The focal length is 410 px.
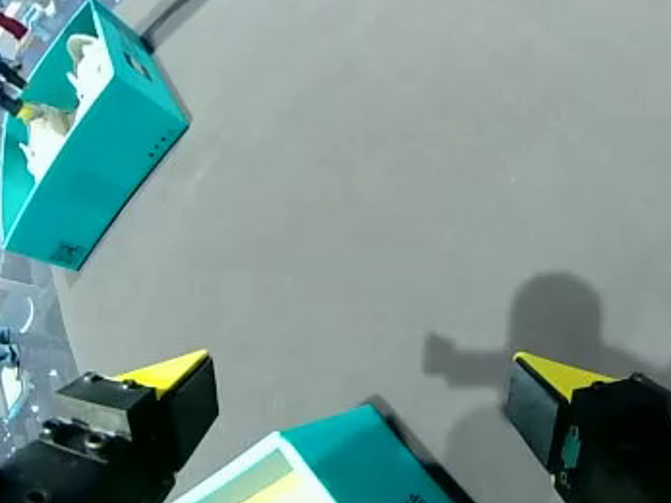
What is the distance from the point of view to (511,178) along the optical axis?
319 millimetres

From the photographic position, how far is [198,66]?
0.53 meters

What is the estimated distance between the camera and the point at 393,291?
13.52 inches

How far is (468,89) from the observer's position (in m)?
0.35

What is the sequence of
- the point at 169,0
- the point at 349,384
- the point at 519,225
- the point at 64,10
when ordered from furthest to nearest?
the point at 64,10 → the point at 169,0 → the point at 349,384 → the point at 519,225

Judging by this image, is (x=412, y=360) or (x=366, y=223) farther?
(x=366, y=223)

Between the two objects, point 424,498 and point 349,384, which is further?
point 349,384

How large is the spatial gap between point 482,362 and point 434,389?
1.75 inches

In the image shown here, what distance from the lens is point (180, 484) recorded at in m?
0.39

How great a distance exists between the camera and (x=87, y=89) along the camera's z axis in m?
0.49

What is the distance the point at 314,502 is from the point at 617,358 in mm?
286

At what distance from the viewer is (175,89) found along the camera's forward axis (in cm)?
54.3

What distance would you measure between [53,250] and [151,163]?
0.654ft

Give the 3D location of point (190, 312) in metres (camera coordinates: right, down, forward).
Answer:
(-0.161, 0.069, 0.433)

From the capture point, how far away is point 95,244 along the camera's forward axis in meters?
0.54

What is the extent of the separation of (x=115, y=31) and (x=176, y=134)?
0.23 meters

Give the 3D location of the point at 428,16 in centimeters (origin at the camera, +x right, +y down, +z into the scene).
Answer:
(9.8, -25.9, 39.1)

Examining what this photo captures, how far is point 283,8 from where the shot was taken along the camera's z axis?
49.1cm

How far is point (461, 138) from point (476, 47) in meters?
0.11

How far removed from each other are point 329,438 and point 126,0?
3.318 feet

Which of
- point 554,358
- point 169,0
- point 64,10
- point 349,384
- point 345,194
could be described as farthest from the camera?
point 64,10

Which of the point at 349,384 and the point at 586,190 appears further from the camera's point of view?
the point at 349,384

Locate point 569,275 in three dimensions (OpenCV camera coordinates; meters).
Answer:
(0.182, 0.022, 0.284)
